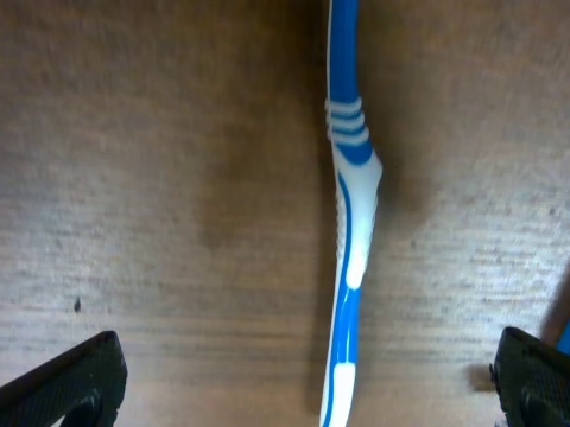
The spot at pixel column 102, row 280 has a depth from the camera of 12 cm.
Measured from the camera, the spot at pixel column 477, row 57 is 9 cm away.
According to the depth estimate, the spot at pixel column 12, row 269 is 12 cm from the camera.
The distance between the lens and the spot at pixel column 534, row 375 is 7 cm.
